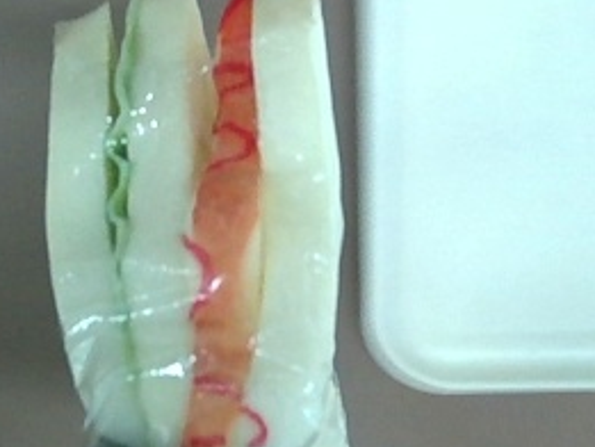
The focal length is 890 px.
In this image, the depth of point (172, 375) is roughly 12.5cm.
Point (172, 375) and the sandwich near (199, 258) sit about 1.7cm from each other.
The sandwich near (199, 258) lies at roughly 13.0cm from the camera.
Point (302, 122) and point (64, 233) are 4.0cm apart.
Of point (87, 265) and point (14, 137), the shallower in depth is point (87, 265).
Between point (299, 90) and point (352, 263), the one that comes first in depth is point (299, 90).
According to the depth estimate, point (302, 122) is 13.8cm from the camera.
